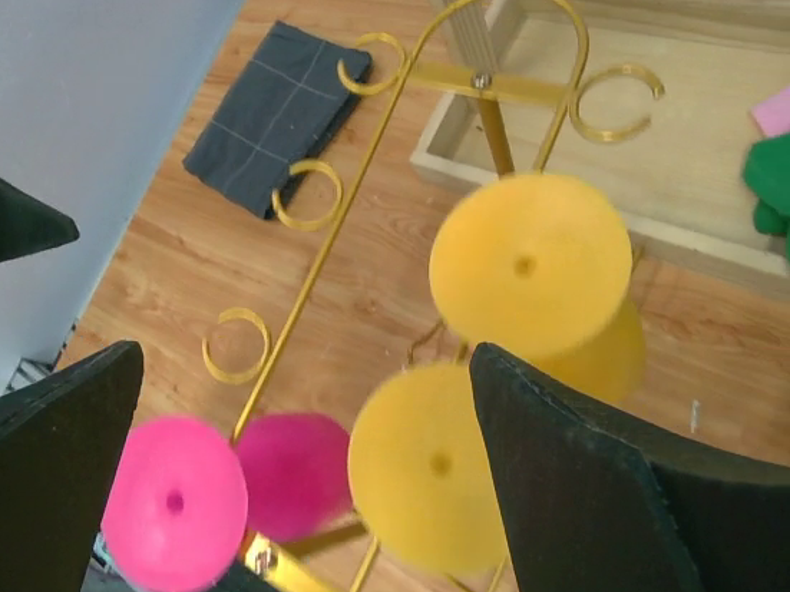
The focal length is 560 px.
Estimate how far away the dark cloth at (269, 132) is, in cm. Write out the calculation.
Actual size ≈ 23.5 cm
Endpoints: (225, 197), (329, 44)
Size in the image = √((329 − 225)² + (197 − 44)²) = 185 px
Depth = focal length × actual size / size in the image = 560 × 23.5 / 185 = 71.1 cm
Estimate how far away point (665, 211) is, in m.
0.504
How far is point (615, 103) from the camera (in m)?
0.555
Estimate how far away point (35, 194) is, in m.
0.757
